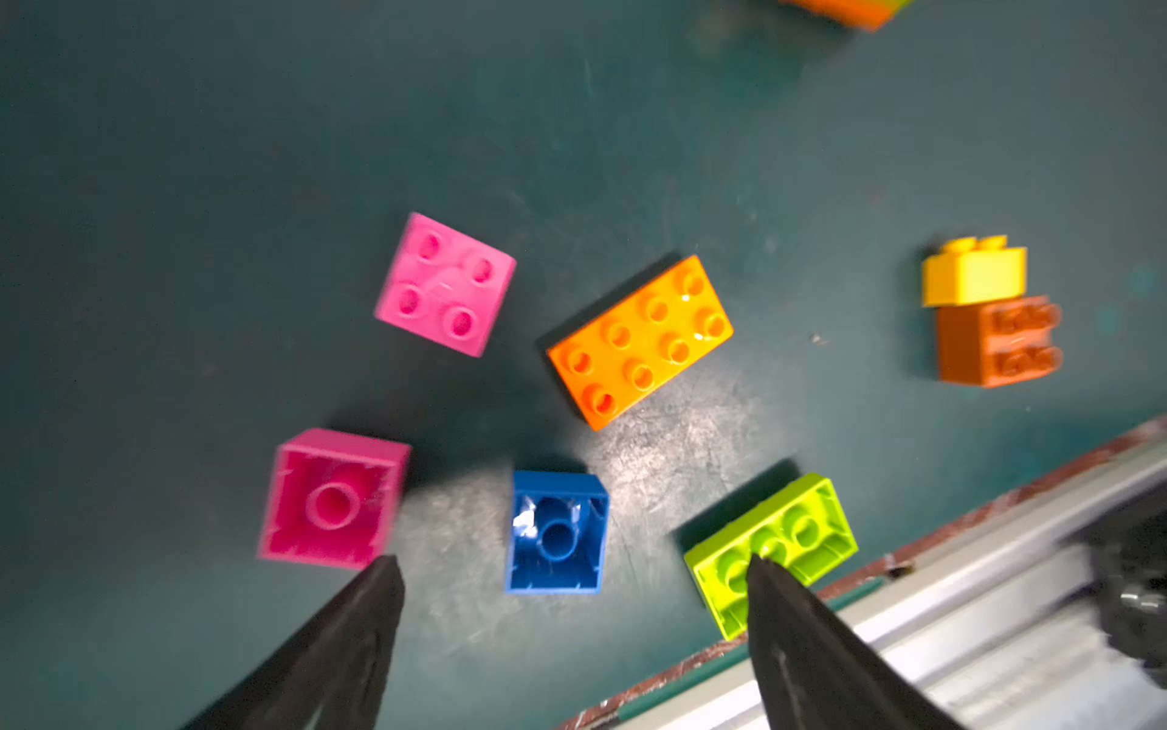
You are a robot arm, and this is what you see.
### What is the true length of the orange oblong brick at <613, 363>, not its size in pixels, in cm? Tell me briefly.
At its longest, the orange oblong brick at <613, 363> measures roughly 6.5cm.

### What would you say the width of the orange oblong brick at <613, 363> is, in cm? Tell me briefly.
The width across the orange oblong brick at <613, 363> works out to 3.2cm.

### Can you tell how far the pink brick at <447, 282> is from the camera, in cm? Tell me briefly.
From the lens, the pink brick at <447, 282> is about 12.5cm away.

### How far does the blue brick at <561, 503> sit from the orange oblong brick at <613, 363>, in cm? Tell me briefly.
From the orange oblong brick at <613, 363> to the blue brick at <561, 503> it is 4.9cm.

### Grasp planning: width of the pink brick at <447, 282>, in cm? Tell me briefly.
Measured across, the pink brick at <447, 282> comes to 3.4cm.

